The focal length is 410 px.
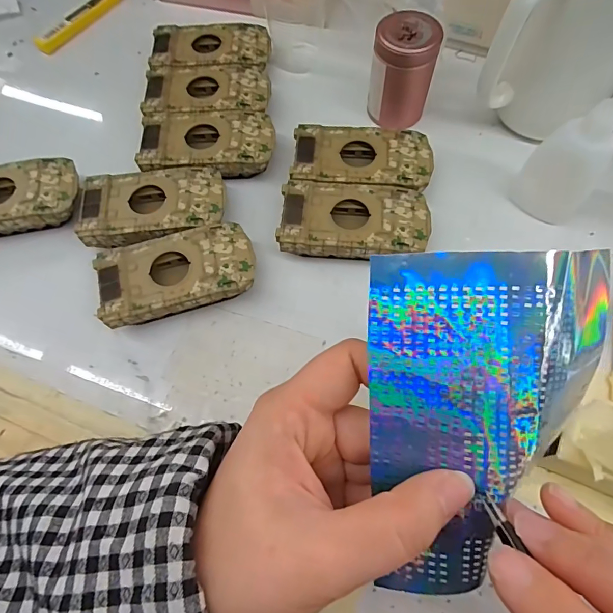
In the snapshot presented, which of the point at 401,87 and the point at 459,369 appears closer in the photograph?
the point at 459,369

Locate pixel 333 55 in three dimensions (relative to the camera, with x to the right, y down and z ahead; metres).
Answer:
(0.025, -0.229, 0.372)

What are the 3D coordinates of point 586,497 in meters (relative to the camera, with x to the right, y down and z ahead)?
(0.151, 0.102, 0.219)

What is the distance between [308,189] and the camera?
27.5cm

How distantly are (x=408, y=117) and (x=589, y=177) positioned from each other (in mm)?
136

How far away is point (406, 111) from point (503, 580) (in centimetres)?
30.4

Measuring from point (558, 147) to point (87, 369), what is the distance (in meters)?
0.321

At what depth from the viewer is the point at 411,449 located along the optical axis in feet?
0.485

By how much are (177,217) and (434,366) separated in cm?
19.8

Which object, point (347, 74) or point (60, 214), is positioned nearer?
point (60, 214)

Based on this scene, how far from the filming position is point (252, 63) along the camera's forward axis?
0.329 metres

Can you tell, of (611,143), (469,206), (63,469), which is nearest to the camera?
(63,469)

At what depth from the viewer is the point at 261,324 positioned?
0.263 metres

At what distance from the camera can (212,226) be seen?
268 millimetres

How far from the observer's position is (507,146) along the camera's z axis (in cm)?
31.3

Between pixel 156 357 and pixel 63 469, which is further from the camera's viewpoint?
pixel 156 357

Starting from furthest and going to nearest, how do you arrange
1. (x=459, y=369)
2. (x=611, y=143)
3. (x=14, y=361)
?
(x=14, y=361), (x=611, y=143), (x=459, y=369)

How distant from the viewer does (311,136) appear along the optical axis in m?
0.292

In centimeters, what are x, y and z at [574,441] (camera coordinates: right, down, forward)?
(12.9, 6.5, 19.6)

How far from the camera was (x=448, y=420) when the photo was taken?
144 mm

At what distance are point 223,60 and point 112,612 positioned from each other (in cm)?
35.6

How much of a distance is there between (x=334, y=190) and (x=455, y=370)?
0.169m

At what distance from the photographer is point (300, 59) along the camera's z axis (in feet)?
1.188
